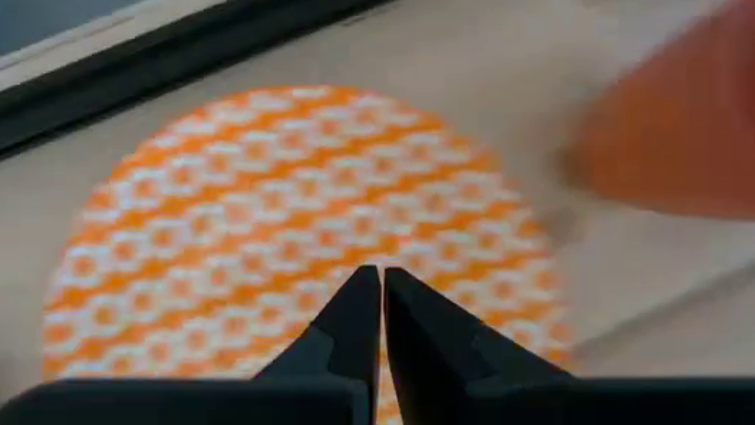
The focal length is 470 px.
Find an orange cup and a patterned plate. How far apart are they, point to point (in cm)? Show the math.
Orange cup: at (688, 150), depth ≈ 14.1 cm
Patterned plate: at (305, 183), depth ≈ 20.3 cm
Gap across the image ≈ 12.3 cm
Depth gap = 20.3 − 14.1 = 6.2 cm
Total distance = √(gap across the image² + depth gap²) = √(12.3² + 6.2²) = 13.8 cm
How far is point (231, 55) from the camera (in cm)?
20.6
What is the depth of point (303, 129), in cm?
19.9
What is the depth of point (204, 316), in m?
0.20
